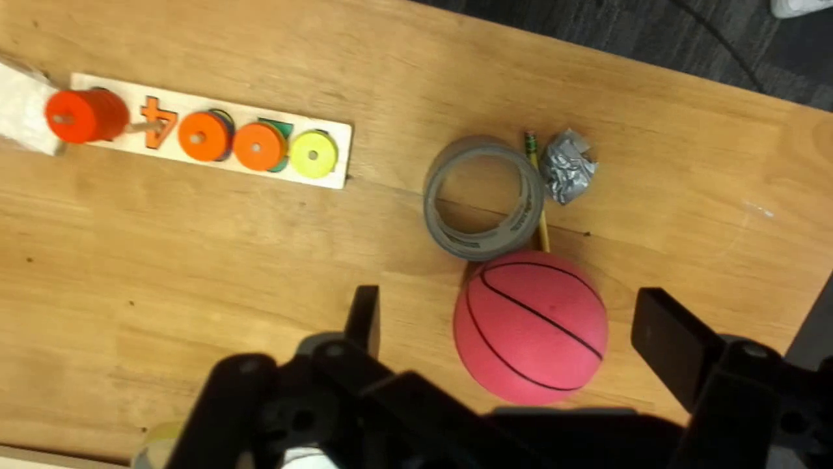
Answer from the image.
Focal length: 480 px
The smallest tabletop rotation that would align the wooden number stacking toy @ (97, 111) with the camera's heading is 84°.
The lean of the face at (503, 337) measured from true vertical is 59°.
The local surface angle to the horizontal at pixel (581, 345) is 25°.
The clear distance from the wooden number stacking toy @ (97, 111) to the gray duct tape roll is 6.8 centimetres.
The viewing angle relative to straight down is 17°.
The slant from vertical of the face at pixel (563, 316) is 56°.
